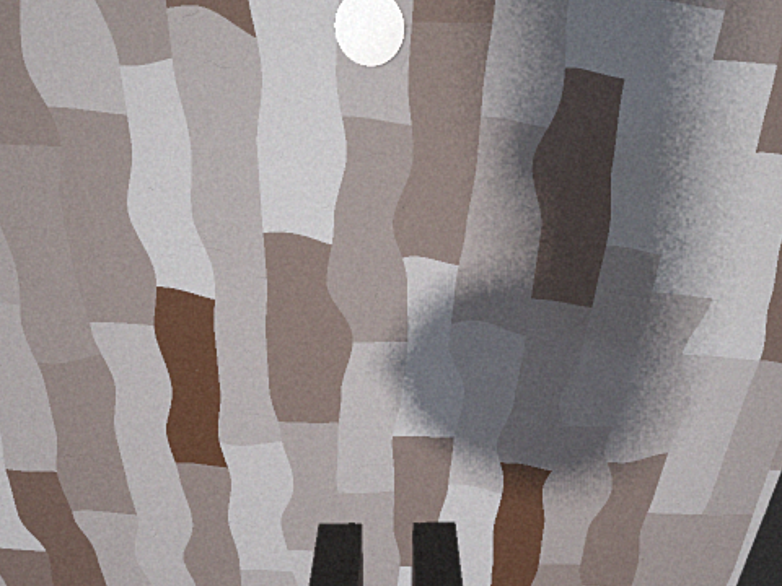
pixel (468, 549) offset left or right of the fingertips (centimetres; positive means right):
+4
fingertip distance (the coin) (centimetres):
18
pixel (442, 254) side relative to gripper (left/right):
right
depth to pixel (442, 254) (centimetres):
26
end effector advance needed to reach pixel (468, 549) (centimetres):
16
